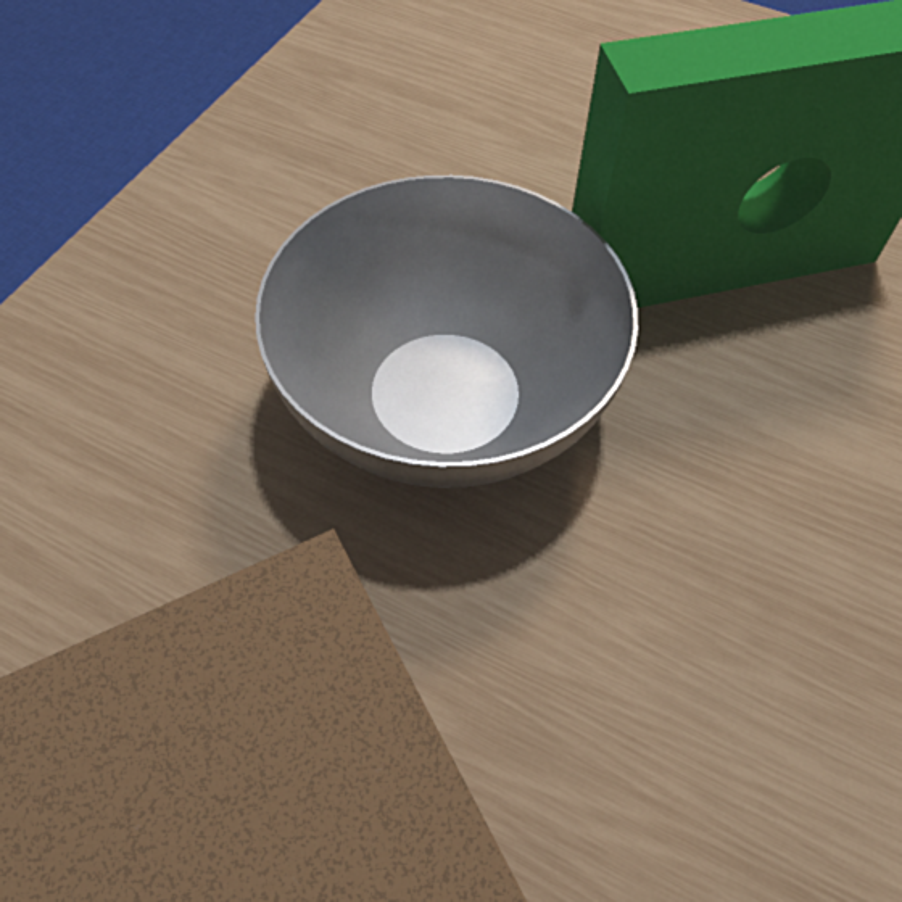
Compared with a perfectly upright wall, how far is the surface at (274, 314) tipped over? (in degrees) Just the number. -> 16
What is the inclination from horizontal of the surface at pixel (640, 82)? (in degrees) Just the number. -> 1
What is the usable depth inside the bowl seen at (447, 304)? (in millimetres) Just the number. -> 53
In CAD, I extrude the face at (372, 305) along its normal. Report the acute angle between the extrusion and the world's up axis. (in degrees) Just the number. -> 40
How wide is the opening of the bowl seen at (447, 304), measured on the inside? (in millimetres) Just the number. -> 134
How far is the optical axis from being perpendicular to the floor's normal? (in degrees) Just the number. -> 57
